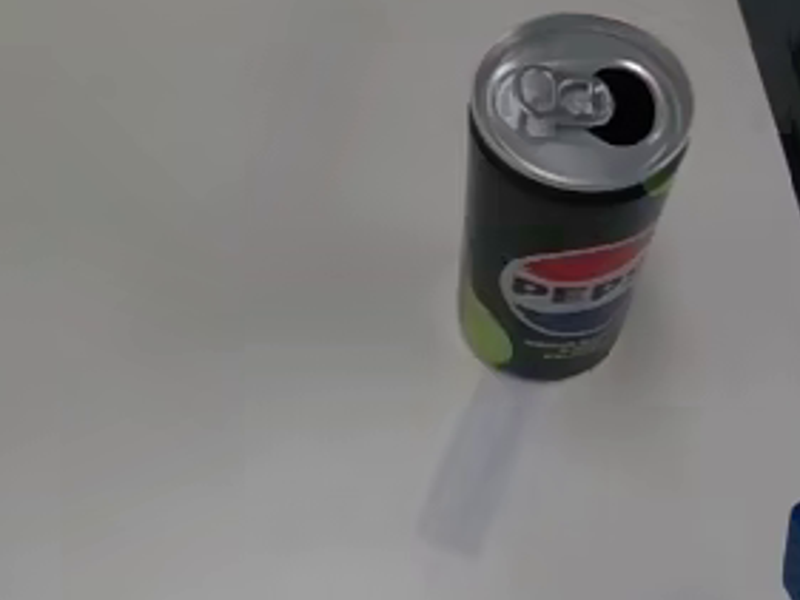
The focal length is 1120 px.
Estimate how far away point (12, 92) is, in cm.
40.0
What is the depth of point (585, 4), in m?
0.41
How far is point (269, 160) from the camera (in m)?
0.38
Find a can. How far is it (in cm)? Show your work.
Location: (567, 152)
Edges: (468, 193), (664, 201)
Span in the image = sqrt((664 - 468)^2 + (201 - 193)^2) = 196 px
Physical span ≈ 4.7 cm
Depth = focal length * physical span / span in the image = 1120 * 4.7 / 196 = 26.9 cm
